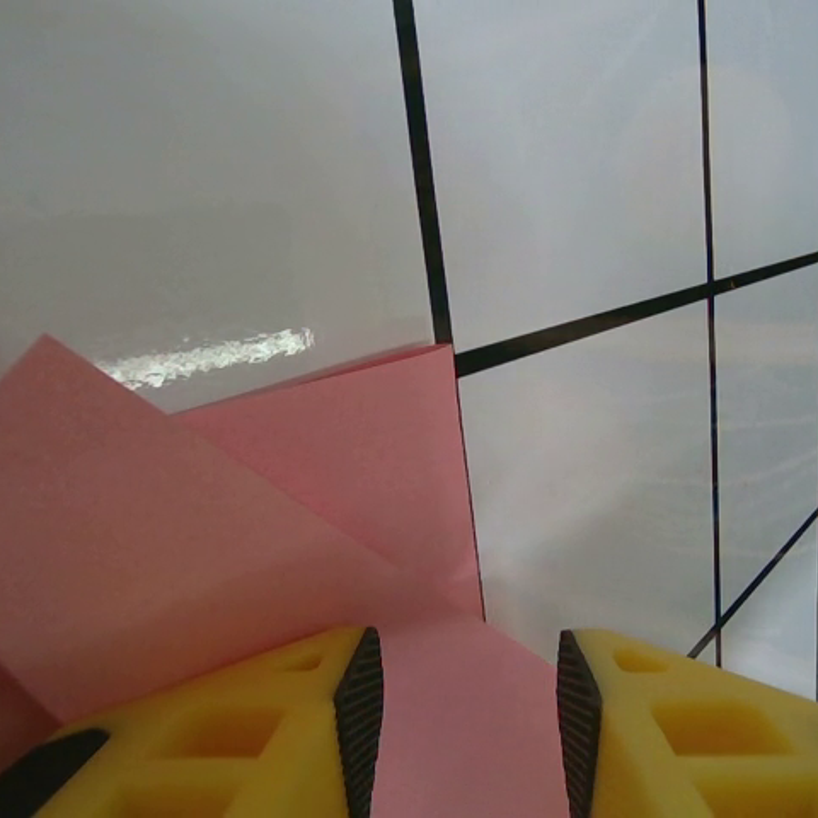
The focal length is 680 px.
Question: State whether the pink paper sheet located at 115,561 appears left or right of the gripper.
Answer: left

